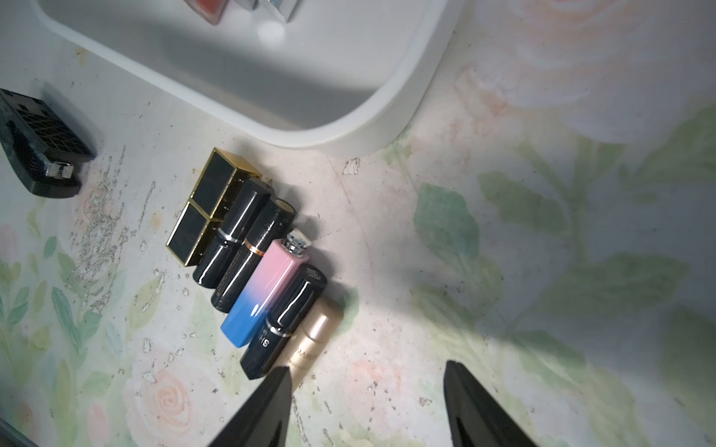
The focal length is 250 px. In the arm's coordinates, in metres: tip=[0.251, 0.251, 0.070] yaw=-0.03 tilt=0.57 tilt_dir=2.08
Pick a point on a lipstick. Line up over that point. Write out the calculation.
Lipstick: pixel (289, 311)
Spot straight below the gripper: (393, 324)
Gap right in the picture: about -0.058 m
Gap up in the picture: about 0.007 m
Picture right, in the arm's axes = (cos(yaw), sin(yaw)) = (cos(-0.03), sin(-0.03)) = (1.000, -0.030)
Picture up, in the arm's axes = (-sin(yaw), cos(yaw)) = (0.030, 1.000)
Move = gap right * picture right + gap up * picture up = -0.058 * (1.000, -0.030) + 0.007 * (0.030, 1.000) = (-0.058, 0.009) m
Goal = tip + move = (0.251, 0.251) + (-0.058, 0.009) = (0.193, 0.260) m
Distance to move = sqrt((-0.058)^2 + 0.009^2) = 0.059 m
Lined up to begin with (within 0.02 m)? 0.059 >= 0.02, so no
